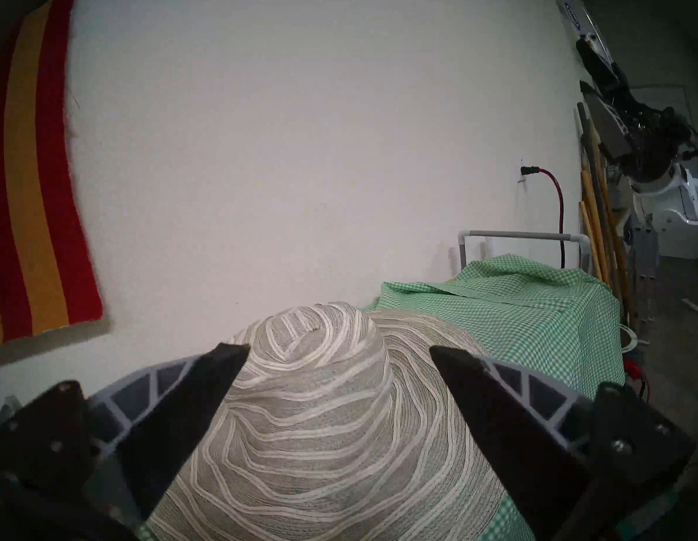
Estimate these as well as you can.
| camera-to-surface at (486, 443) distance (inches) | 3.0 |
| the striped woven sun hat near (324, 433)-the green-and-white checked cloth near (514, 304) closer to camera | striped woven sun hat |
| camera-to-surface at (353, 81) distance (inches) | 20.1 |
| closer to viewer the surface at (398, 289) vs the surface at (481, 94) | surface at (398, 289) |
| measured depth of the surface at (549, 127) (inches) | 41.6 |
